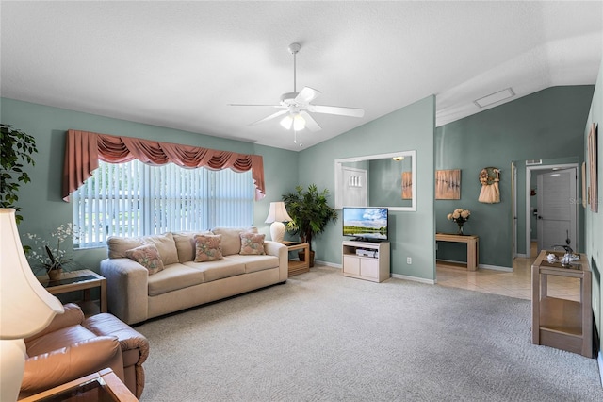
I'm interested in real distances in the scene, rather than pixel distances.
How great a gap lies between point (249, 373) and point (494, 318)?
278 centimetres

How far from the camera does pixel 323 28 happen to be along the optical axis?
288 centimetres

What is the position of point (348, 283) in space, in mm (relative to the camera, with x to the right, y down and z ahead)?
(736, 1301, 4984)

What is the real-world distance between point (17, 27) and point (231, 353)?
309 cm

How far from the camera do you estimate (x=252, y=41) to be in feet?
9.53

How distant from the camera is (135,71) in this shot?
3172 mm

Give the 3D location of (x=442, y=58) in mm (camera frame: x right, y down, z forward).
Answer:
(1639, -1661, 3676)

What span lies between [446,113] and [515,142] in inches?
53.5

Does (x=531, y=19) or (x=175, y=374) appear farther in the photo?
(x=531, y=19)

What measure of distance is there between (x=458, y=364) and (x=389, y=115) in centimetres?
399

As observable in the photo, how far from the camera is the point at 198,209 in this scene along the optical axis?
5.14 m

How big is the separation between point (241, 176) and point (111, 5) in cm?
366

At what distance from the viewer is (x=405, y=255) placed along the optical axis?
5277 mm

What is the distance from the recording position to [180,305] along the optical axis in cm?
366

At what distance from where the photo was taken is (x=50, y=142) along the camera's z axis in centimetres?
367

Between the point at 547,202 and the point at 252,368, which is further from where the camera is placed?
the point at 547,202

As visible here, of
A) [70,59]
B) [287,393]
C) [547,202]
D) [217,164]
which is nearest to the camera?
[287,393]

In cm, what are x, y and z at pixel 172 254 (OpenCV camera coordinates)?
(-175, 72, 429)

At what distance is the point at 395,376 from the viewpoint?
235 cm

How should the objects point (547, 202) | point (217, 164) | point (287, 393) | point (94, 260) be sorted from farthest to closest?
point (547, 202)
point (217, 164)
point (94, 260)
point (287, 393)

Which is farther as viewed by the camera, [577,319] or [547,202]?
[547,202]

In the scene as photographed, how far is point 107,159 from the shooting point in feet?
13.1

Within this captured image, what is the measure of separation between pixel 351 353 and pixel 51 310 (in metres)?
2.30
